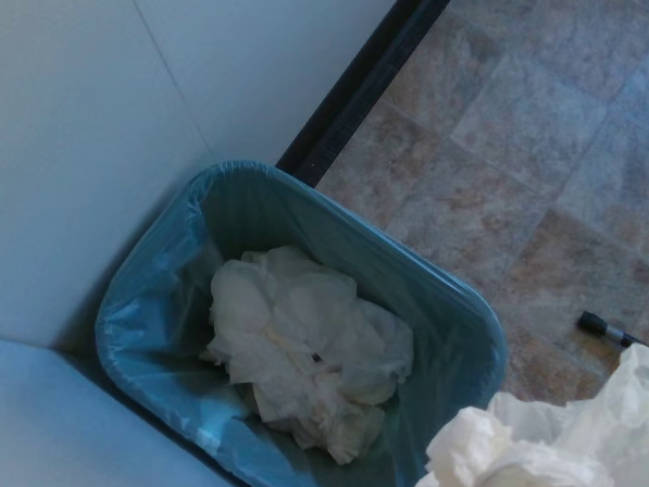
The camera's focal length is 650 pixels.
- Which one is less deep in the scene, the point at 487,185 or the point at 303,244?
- Pretty sure it's the point at 303,244.
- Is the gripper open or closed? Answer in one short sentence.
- The gripper's jaws can't be seen in this photo, so I can't tell.
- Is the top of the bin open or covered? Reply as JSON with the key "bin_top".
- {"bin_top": "open"}
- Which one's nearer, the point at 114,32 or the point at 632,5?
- The point at 114,32.
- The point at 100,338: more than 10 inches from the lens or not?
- yes
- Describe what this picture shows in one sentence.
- A bin with a blue liner stands in a corner by pale walls with crumpled white paper inside it, while more white crumpled material and a black marker-like object appear at the right over a tiled floor.
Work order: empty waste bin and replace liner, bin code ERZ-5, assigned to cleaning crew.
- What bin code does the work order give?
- Bin code ERZ-5
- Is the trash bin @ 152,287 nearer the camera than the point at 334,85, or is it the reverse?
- The trash bin @ 152,287 is closest.
